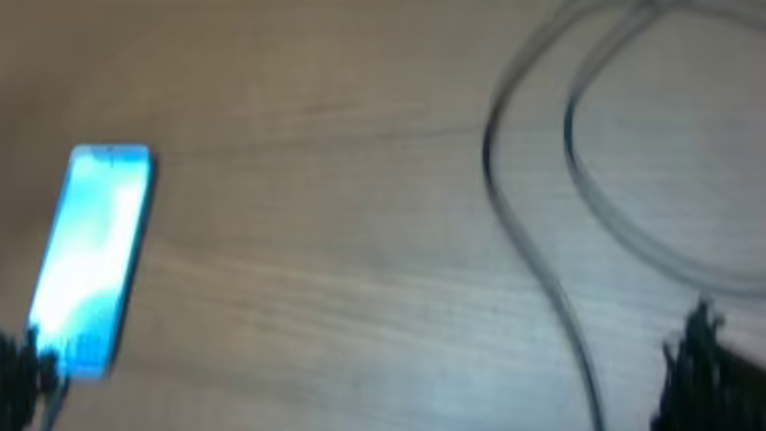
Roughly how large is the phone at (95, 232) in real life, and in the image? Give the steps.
True span ≈ 16.5 cm
Edges: (63, 374), (115, 147)
Span in the image = √((115 − 63)² + (374 − 147)²) = 233 px
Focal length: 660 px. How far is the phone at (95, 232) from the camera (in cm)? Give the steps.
Distance = focal length × true span ÷ span in the image = 660 × 16.5 ÷ 233 = 46.7 cm
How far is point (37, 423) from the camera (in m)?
0.441
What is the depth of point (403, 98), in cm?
46.7
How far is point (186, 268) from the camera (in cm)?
45.8
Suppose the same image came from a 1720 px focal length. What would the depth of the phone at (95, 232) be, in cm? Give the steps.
Distance = focal length × true span ÷ span in the image = 1720 × 16.5 ÷ 233 = 121.8 cm
